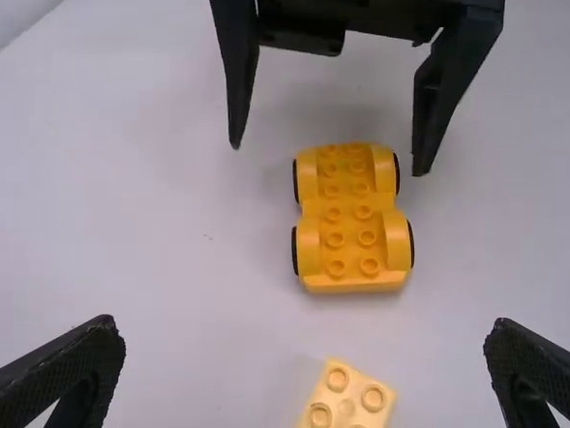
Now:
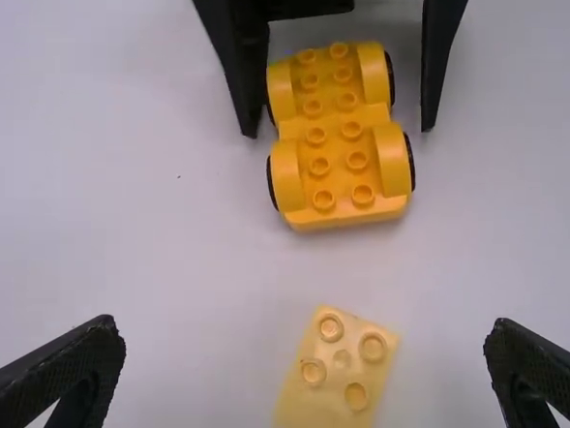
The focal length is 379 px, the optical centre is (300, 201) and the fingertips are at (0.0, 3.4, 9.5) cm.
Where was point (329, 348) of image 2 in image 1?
[335, 397]
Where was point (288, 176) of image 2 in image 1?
[310, 246]
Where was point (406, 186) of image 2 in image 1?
[407, 262]
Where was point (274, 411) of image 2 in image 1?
out of view
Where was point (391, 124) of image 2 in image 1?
[395, 210]
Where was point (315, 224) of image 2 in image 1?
[329, 288]
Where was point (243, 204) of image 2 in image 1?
[264, 266]
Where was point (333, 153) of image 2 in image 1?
[347, 229]
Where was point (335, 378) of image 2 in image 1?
[340, 422]
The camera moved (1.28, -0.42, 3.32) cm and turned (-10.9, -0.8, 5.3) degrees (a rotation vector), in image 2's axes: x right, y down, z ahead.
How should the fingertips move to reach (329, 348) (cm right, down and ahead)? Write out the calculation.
In image 1: (335, 397)
Lens distortion: small
Without the rotation = (335, 397) rotated by (10.9, 0.8, -5.3) degrees = (351, 309)
Disparity in y = 309 - 348 = -39 px
Pixels from centre = 309 - 201 = 108 px
Depth = (focal length * move down - pixels from centre * move ahead) / disparity = (379 * (-0.42) - 108 * 3.32) / (-39) = (-159.18 - 358.56) / (-39) = -517.74 / (-39) = 13.3 cm
Right of the camera = (x - centre x) * depth / focal length = (329 - 300) * 13.3 / 379 = 1.0 cm
Down from the camera = (y - centre y) * depth / focal length = (348 - 201) * 13.3 / 379 = 5.2 cm
From the fingertips = (right, down, depth) - fingertips = (1.0, 5.2, 13.3) - (0.0, 3.4, 9.5) = (1.0, 1.8, 3.8) cm
If I closed now, would that point be between the fingertips? no
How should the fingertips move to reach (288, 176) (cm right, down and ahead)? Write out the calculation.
In image 1: (310, 246)
Lens distortion: small
Without the rotation = (310, 246) rotated by (10.9, 0.8, -5.3) degrees = (316, 172)
Disparity in x = 316 - 288 = 28 px
Pixels from centre = 316 - 300 = 16 px
Depth = (focal length * move right - pixels from centre * move ahead) / disparity = (379 * 1.28 - 16 * 3.32) / 28 = (485.12 - 53.12) / 28 = 432 / 28 = 15.4 cm
Right of the camera = (x - centre x) * depth / focal length = (288 - 300) * 15.4 / 379 = -0.5 cm
Down from the camera = (y - centre y) * depth / focal length = (176 - 201) * 15.4 / 379 = -1.0 cm
From the fingertips = (right, down, depth) - fingertips = (-0.5, -1.0, 15.4) - (0.0, 3.4, 9.5) = (-0.5, -4.4, 5.9) cm
If I closed now, would that point be between the fingertips? no
